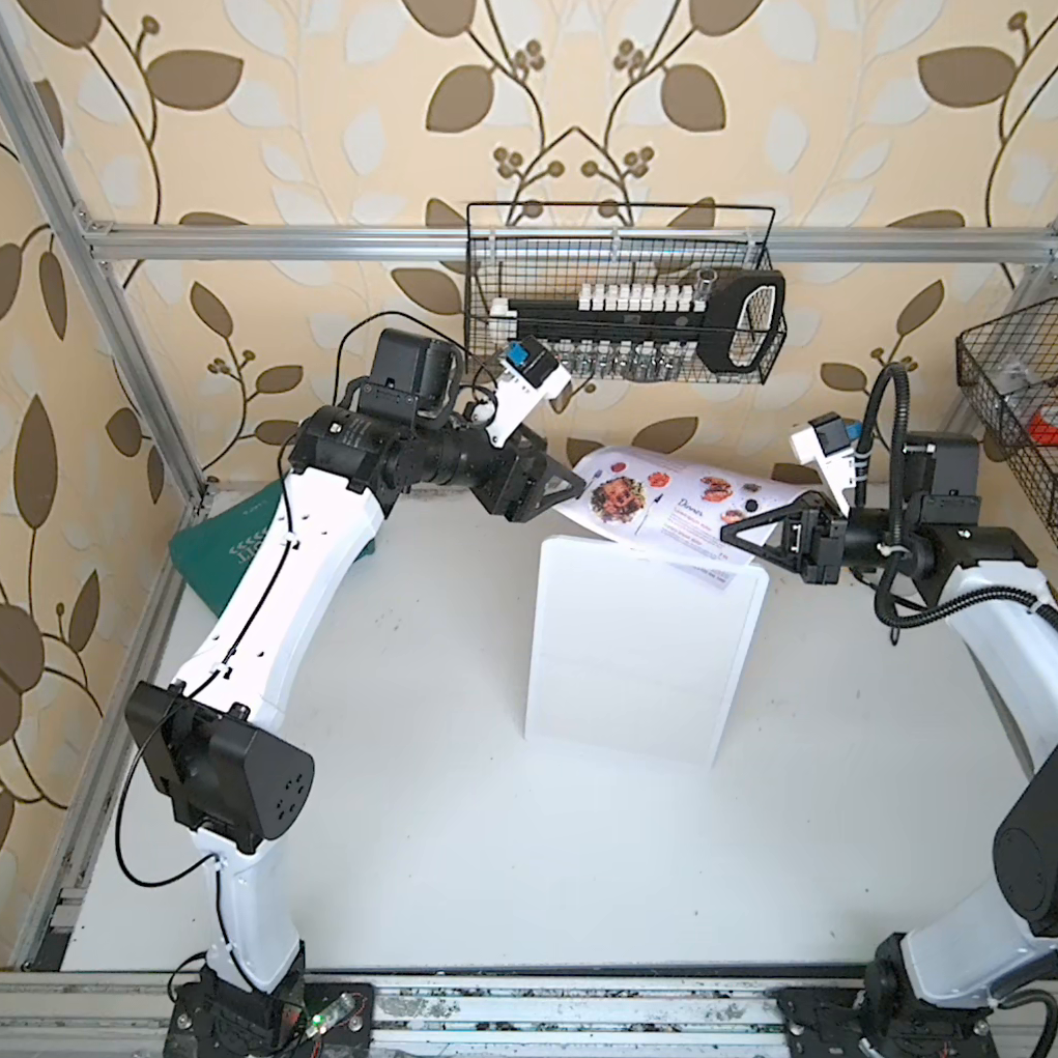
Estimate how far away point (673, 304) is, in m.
0.84
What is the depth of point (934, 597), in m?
0.62
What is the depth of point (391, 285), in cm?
99.7
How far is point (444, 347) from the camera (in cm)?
60.9
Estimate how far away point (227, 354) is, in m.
1.08
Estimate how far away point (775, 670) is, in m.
1.03
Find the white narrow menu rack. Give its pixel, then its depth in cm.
(617, 627), 79.3 cm
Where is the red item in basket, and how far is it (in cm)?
(1050, 424), 82.2 cm
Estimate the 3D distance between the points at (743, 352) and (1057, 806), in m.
0.56
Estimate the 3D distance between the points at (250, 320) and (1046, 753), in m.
1.00
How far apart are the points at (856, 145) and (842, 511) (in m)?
0.47
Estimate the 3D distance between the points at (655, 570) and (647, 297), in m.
0.30
